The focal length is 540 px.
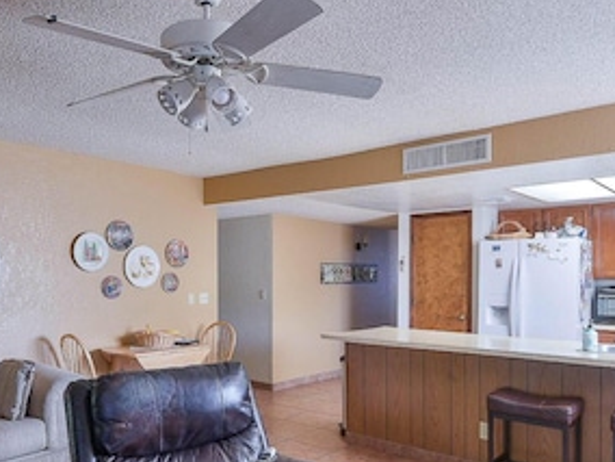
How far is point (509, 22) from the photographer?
2.44 metres

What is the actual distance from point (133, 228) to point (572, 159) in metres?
3.52

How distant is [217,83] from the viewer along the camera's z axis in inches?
77.6

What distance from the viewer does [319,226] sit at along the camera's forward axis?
285 inches

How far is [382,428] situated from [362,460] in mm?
392

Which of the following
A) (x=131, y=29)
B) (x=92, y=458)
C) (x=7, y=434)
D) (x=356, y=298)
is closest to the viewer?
(x=92, y=458)

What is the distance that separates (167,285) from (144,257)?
0.38 m

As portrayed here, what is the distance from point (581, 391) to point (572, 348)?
276 millimetres

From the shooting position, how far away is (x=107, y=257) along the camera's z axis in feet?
15.4

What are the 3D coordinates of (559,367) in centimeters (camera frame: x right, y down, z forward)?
(160, 91, 367)

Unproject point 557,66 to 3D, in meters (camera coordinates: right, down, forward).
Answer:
(1.20, -0.79, 2.92)

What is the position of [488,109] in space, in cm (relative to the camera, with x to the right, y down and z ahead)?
(108, -73, 360)

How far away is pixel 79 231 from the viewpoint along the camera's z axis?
4507 millimetres

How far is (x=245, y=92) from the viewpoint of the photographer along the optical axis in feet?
10.3

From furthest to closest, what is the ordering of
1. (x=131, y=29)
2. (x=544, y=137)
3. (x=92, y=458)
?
1. (x=544, y=137)
2. (x=131, y=29)
3. (x=92, y=458)

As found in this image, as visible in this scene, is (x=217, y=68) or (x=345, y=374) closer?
(x=217, y=68)

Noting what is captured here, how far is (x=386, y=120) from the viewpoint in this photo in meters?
3.78

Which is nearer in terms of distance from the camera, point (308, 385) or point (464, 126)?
point (464, 126)

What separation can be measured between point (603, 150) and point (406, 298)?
282 cm

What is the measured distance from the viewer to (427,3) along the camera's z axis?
2.26 metres

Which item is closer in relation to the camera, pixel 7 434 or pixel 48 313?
pixel 7 434

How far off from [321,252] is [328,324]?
3.19 feet

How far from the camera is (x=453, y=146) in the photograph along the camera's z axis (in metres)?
4.09
